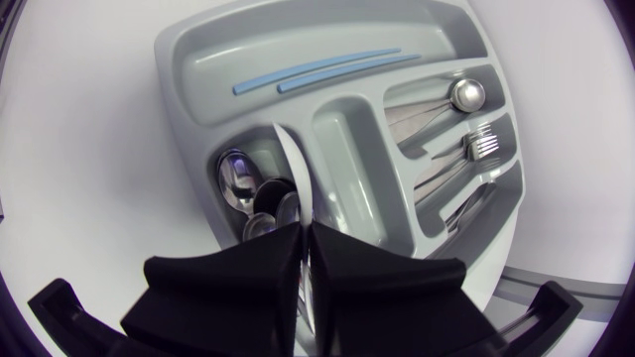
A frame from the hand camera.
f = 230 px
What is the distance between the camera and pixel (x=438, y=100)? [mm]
219
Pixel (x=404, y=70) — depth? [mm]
145
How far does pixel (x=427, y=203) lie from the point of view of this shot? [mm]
201
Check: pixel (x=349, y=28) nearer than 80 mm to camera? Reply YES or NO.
NO
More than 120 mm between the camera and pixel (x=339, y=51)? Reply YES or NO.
YES
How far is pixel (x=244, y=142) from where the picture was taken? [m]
0.140
